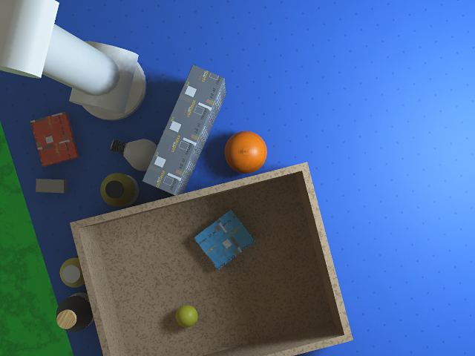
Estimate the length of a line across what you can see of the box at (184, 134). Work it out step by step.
Physical size ≈ 20.1 cm
Opposite edges: (161, 189), (212, 73)
Size in pixels = sqrt((212 - 161)^2 + (189 - 73)^2) = 127 px
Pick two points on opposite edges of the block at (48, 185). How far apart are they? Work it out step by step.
Physical size ≈ 5.6 cm
Opposite edges: (35, 185), (66, 186)
Size in pixels = sqrt((66 - 35)^2 + (186 - 185)^2) = 31 px
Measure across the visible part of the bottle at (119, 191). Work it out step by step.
Physical size ≈ 5.6 cm
Opposite edges: (119, 173), (119, 206)
Size in pixels = 206 - 173 = 33 px
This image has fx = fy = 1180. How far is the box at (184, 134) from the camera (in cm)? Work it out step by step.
Depth = focal length * physical size / size in pixels = 1180 * 20.1 / 127 = 186.8 cm
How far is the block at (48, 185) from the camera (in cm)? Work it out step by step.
Depth = focal length * physical size / size in pixels = 1180 * 5.6 / 31 = 213.2 cm
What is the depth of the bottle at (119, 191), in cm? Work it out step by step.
Depth = focal length * physical size / size in pixels = 1180 * 5.6 / 33 = 200.2 cm
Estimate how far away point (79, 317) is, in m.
1.959
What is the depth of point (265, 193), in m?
2.142
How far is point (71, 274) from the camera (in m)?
2.006
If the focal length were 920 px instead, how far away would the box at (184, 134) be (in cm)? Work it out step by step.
Depth = focal length * physical size / size in pixels = 920 * 20.1 / 127 = 145.6 cm
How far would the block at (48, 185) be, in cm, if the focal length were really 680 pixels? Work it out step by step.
Depth = focal length * physical size / size in pixels = 680 * 5.6 / 31 = 122.8 cm
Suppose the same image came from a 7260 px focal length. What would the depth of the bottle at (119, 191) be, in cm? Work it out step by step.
Depth = focal length * physical size / size in pixels = 7260 * 5.6 / 33 = 1232.0 cm
